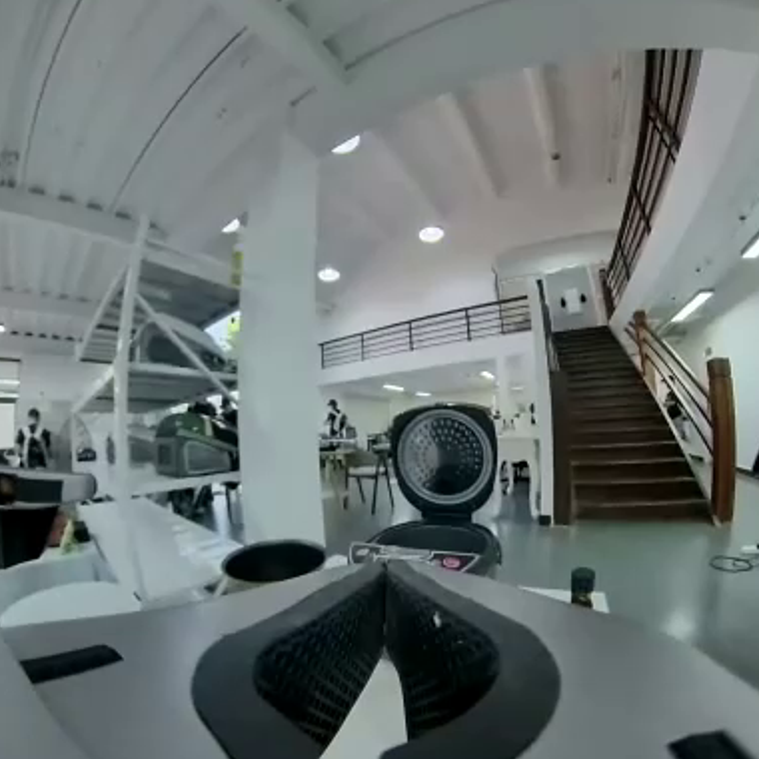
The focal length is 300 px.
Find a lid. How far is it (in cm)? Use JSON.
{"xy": [444, 446], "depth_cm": 71.1}
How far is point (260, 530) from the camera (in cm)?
107.4
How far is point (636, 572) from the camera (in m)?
1.39
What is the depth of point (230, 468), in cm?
116.0
